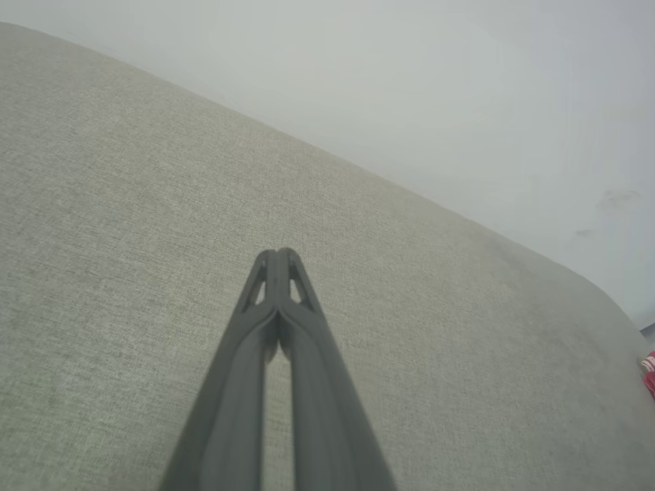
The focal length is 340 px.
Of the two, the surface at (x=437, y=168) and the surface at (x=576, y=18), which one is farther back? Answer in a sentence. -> I think the surface at (x=437, y=168).
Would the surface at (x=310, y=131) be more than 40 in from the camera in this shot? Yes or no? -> No.
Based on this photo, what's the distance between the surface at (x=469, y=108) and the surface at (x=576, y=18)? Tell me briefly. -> Best guess: 7.6 in.
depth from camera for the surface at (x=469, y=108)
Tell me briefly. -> 24.2 in from the camera.
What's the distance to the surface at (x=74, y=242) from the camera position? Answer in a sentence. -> The depth is 7.5 in.
